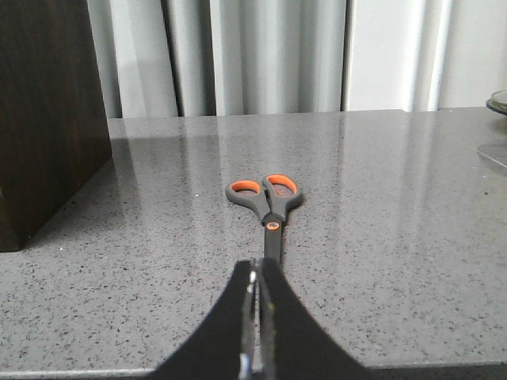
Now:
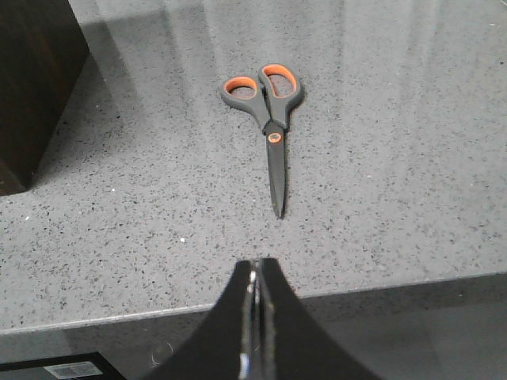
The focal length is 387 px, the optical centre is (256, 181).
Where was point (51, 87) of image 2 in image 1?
[71, 169]
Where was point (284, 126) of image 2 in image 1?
[283, 219]
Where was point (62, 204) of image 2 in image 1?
[51, 265]
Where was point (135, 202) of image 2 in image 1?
[125, 268]
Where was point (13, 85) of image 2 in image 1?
[39, 154]
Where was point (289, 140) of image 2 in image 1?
[286, 232]
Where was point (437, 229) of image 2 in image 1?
[435, 316]
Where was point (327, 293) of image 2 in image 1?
hidden
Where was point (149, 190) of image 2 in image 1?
[141, 260]
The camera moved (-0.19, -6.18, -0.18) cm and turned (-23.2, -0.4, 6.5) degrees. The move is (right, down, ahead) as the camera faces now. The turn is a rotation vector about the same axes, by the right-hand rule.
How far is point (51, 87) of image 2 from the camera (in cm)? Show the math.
In image 1: (71, 169)
Lens distortion: small
With the camera's turn undone = (71, 169) rotated by (23.2, 0.4, -6.5) degrees = (48, 26)
Disparity in y = 26 − 87 = -61 px
Pixels from centre = 26 − 181 = -155 px
Depth = (focal length × move down − pixels from centre × move ahead) / disparity = (387 × (-6.18) − (-155) × (-0.18)) / (-61) = (-2391.66 − 27.9) / (-61) = -2419.56 / (-61) = 39.7 cm
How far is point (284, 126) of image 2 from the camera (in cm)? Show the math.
In image 1: (283, 219)
Lens distortion: small
With the camera's turn undone = (283, 219) rotated by (23.2, 0.4, -6.5) degrees = (282, 55)
Disparity in y = 55 − 126 = -71 px
Pixels from centre = 55 − 181 = -126 px
Depth = (focal length × move down − pixels from centre × move ahead) / disparity = (387 × (-6.18) − (-126) × (-0.18)) / (-71) = (-2391.66 − 22.68) / (-71) = -2414.34 / (-71) = 34.0 cm
